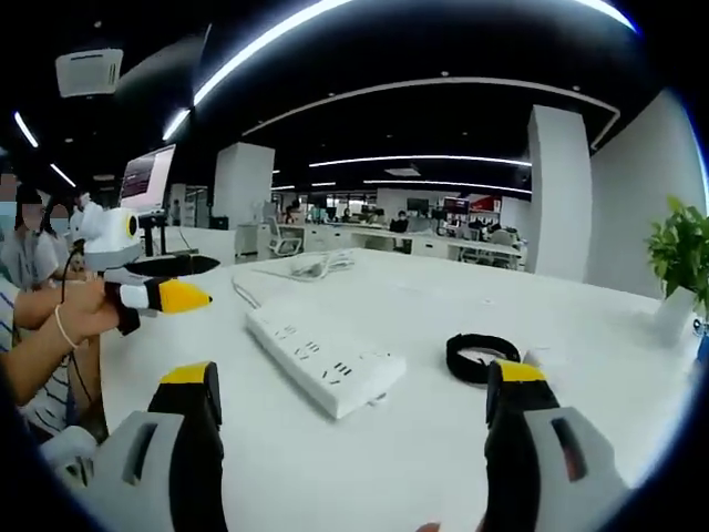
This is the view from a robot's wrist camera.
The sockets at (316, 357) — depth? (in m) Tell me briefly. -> 0.204m or so.
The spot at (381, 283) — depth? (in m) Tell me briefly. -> 0.586m or so.
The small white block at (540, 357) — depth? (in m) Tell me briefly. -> 0.169m or so.
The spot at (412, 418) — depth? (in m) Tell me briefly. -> 0.158m or so.
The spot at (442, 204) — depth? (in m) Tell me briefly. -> 4.493m or so.
